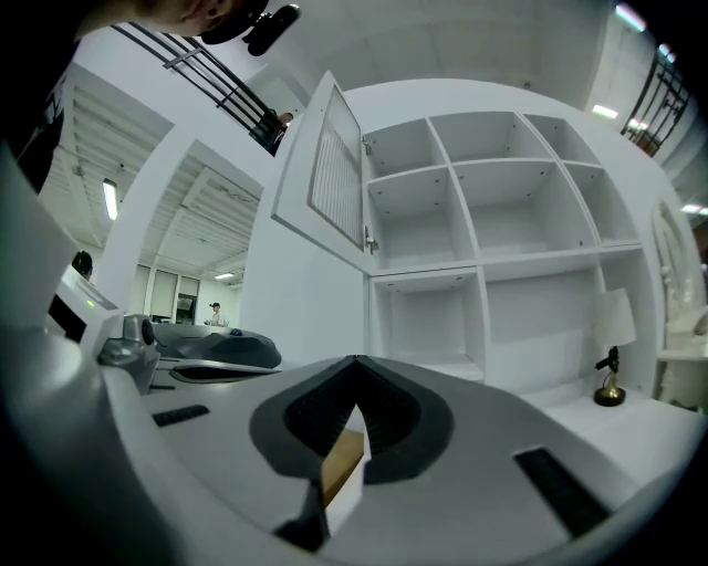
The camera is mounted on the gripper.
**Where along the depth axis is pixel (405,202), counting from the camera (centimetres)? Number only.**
59.0

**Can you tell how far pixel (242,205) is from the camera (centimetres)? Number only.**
190.7

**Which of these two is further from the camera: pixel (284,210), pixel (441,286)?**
pixel (441,286)

